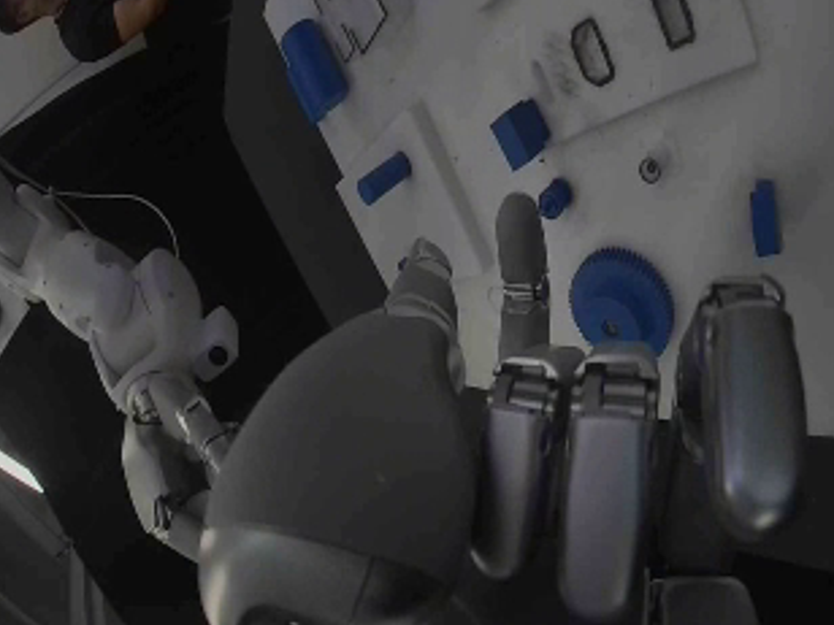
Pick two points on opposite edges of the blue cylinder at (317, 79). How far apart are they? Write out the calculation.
Actual size ≈ 6.2 cm
Endpoints: (292, 28), (332, 107)
Size in pixels = √((332 - 292)² + (107 - 28)²) = 89 px
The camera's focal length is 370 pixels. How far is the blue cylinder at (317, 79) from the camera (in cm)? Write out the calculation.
Distance = focal length × actual size / size in pixels = 370 × 6.2 / 89 = 25.8 cm
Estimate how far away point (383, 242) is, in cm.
33.2
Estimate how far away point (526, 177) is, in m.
0.208
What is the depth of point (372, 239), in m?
0.342
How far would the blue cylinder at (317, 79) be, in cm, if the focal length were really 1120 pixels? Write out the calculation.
Distance = focal length × actual size / size in pixels = 1120 × 6.2 / 89 = 78.0 cm
